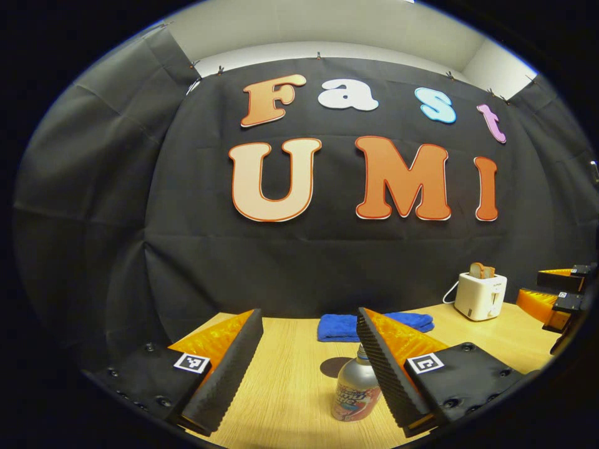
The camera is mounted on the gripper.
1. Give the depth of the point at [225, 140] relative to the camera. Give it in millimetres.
623 millimetres
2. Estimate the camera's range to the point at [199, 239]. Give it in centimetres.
59.9 centimetres
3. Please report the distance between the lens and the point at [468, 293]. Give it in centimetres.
43.4 centimetres
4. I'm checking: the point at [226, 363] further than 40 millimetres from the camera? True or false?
true
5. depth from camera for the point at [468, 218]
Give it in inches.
21.1 inches
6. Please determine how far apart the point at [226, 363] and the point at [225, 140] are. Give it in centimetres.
73.3 centimetres
